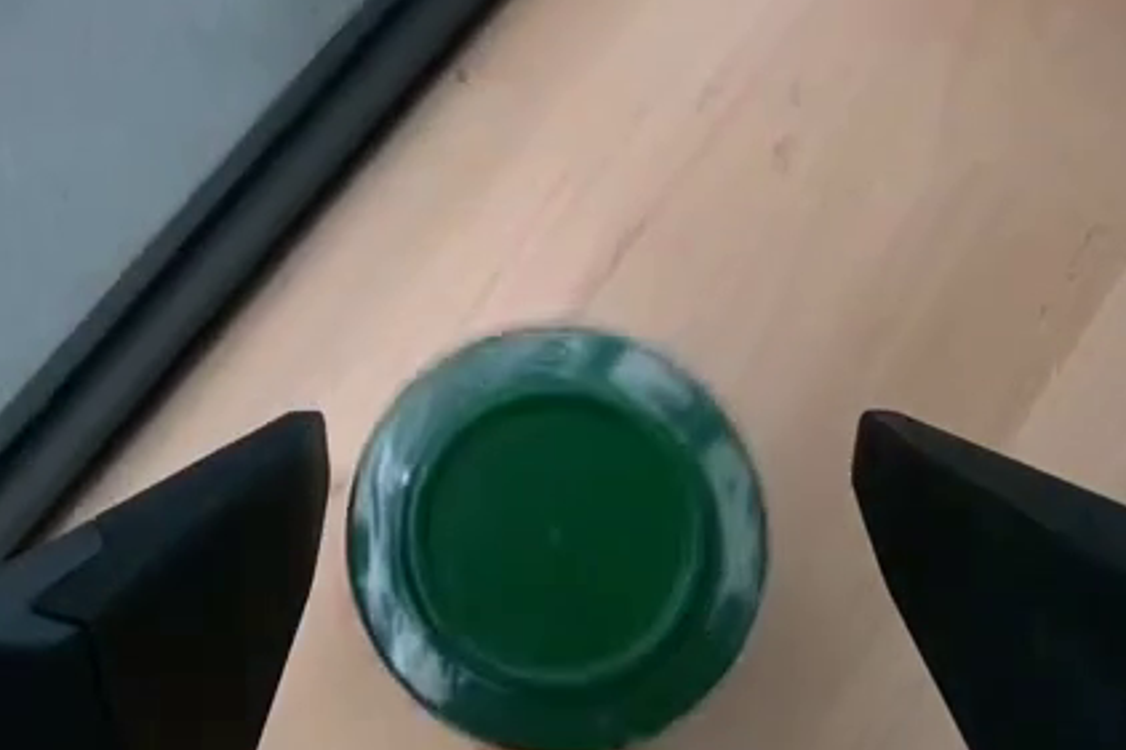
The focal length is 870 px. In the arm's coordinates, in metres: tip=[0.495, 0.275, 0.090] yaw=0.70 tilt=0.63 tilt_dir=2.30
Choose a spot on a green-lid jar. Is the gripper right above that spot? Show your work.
Green-lid jar: pixel (556, 532)
Going straight down, the gripper lands at: (588, 464)
Error right in the picture: about -0.005 m
Error up in the picture: about -0.009 m
Picture right, in the arm's axes = (cos(yaw), sin(yaw)) = (cos(0.70), sin(0.70)) = (0.765, 0.644)
Picture up, in the arm's axes = (-sin(yaw), cos(yaw)) = (-0.644, 0.765)
Move = error right * picture right + error up * picture up = -0.005 * (0.765, 0.644) + (-0.009) * (-0.644, 0.765) = (0.002, -0.010) m
New position = tip + move = (0.495, 0.275) + (0.002, -0.010) = (0.497, 0.265) m
Length of the move = sqrt(0.002^2 + (-0.010)^2) = 0.010 m
Lined up (within 0.02 m)? 0.010 < 0.02, so yes
